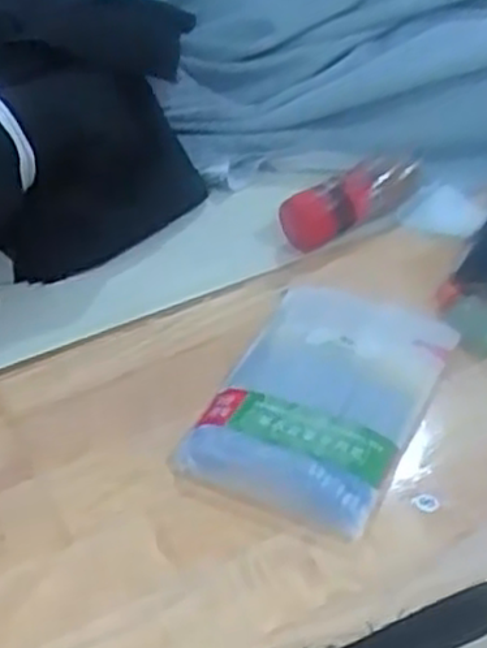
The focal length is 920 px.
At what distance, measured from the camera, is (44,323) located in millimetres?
647

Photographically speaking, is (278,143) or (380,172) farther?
(278,143)

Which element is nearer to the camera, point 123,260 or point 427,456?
point 427,456

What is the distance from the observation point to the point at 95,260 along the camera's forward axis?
2.267 feet

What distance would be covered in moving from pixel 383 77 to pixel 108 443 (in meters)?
0.40

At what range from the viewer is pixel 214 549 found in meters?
0.48

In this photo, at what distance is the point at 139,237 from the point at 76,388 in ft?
0.54

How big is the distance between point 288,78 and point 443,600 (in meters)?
0.48

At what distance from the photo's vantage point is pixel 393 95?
2.471 feet

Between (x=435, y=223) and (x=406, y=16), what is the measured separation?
7.45 inches

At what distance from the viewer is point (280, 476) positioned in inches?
19.70

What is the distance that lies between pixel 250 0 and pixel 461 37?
0.18 meters

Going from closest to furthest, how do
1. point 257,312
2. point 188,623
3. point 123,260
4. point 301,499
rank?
point 188,623
point 301,499
point 257,312
point 123,260

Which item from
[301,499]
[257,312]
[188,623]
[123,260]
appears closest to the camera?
[188,623]

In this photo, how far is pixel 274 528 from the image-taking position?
19.06 inches

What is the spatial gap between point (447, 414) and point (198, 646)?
19.6 centimetres

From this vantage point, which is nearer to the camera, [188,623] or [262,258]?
[188,623]

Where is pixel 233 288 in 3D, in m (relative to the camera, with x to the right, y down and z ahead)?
(-0.008, -0.026, 0.655)

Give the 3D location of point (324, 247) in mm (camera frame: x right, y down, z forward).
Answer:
(59, -56, 685)

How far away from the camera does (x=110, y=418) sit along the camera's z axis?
1.829 ft

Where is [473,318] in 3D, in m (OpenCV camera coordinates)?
(0.144, -0.004, 0.600)

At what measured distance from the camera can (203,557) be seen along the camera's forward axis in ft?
1.56

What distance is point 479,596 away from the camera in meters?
0.44
